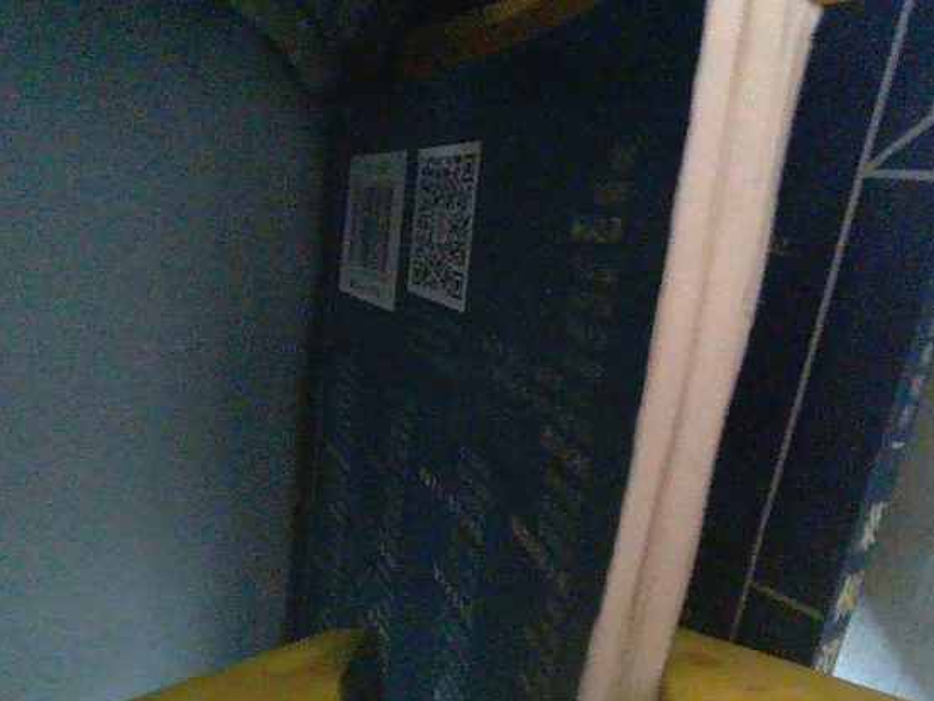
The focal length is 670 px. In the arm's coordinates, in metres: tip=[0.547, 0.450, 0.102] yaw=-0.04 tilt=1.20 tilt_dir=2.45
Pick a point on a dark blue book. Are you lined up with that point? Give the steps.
Dark blue book: at (503, 424)
Spot straight below the gripper: (499, 660)
Gap right in the picture ≈ 0.016 m
Gap up in the picture ≈ 0.032 m
Picture right, in the arm's axes = (cos(yaw), sin(yaw)) = (cos(-0.04), sin(-0.04)) = (0.999, -0.040)
Picture up, in the arm's axes = (-sin(yaw), cos(yaw)) = (0.040, 0.999)
Move = gap right × picture right + gap up × picture up = 0.016 × (0.999, -0.040) + 0.032 × (0.040, 0.999) = (0.017, 0.031) m
New position = tip + move = (0.547, 0.450) + (0.017, 0.031) = (0.564, 0.481) m
Distance to move = √(0.017² + 0.031²) = 0.035 m
Lined up (within 0.02 m)? 0.035 ≥ 0.02, so no
